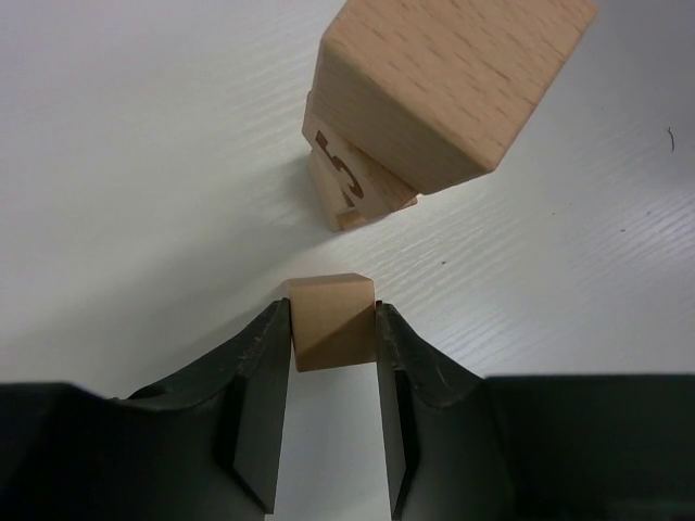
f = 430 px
* **the small wood cube @ (331, 309)-the tower @ (418, 130) closer to camera:** the tower
* **lens-to-point at (400, 230) distance:** 180 millimetres
* **camera-to-point at (42, 200) distance:** 158 millimetres
* **the point at (15, 323) camera distance:** 158 millimetres
* **the white table @ (130, 163) z-depth:** 163 millimetres
